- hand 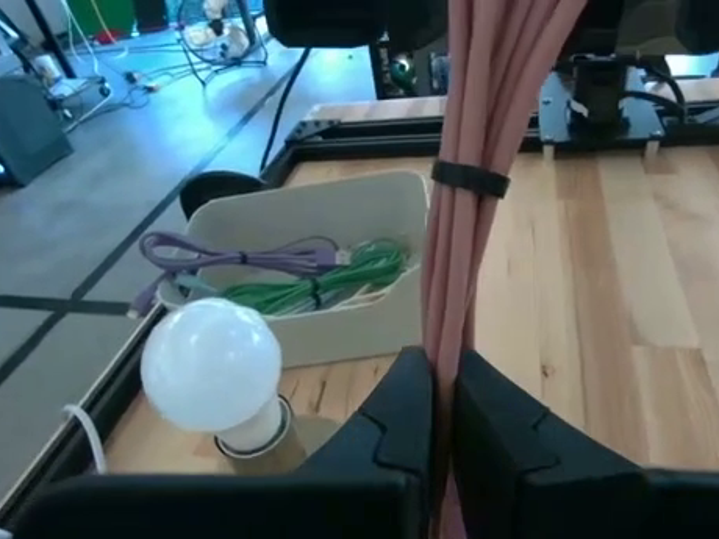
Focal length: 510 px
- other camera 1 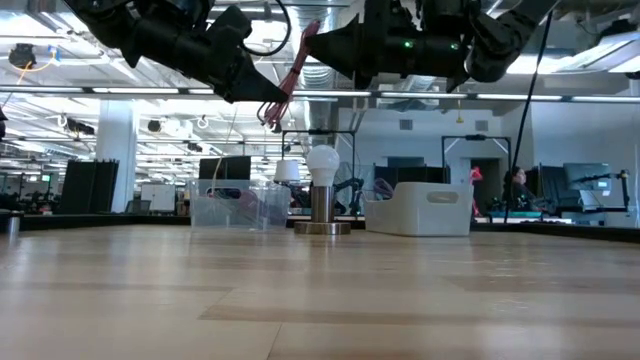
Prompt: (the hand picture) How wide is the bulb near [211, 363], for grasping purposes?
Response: 55 millimetres

